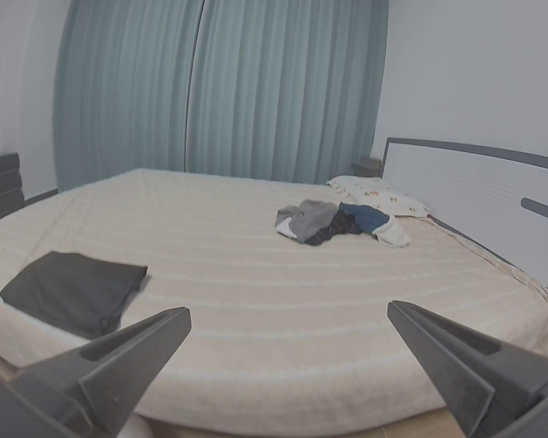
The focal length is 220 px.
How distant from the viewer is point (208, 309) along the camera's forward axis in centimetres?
40.9

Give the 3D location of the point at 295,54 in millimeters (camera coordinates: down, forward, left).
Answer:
(-1380, 1519, -172)

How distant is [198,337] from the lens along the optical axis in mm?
342

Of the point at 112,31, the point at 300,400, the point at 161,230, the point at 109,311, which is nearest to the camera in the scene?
the point at 300,400

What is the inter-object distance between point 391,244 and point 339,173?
1380mm

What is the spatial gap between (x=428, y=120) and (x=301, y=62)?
1.132 meters

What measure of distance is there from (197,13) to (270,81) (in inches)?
36.24

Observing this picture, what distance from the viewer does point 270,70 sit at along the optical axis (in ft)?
5.143

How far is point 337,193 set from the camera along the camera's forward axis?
55.69 inches

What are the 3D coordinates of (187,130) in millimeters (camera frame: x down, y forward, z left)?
(-754, 1725, 760)

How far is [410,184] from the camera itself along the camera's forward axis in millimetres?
1245

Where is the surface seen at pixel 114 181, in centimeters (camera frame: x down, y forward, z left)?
(-21.0, 114.4, 97.7)

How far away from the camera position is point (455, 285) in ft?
1.683

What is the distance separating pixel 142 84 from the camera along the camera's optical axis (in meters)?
1.538

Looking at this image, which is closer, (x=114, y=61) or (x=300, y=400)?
(x=300, y=400)

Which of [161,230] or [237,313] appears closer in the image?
[237,313]

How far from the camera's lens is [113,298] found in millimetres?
368

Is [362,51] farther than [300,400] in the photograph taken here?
Yes

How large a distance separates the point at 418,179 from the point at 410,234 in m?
0.545

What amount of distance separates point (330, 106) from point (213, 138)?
1063 millimetres

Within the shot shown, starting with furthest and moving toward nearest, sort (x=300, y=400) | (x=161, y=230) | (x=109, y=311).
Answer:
(x=161, y=230) > (x=109, y=311) > (x=300, y=400)

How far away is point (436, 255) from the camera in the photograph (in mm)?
682

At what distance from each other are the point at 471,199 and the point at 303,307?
0.960 meters
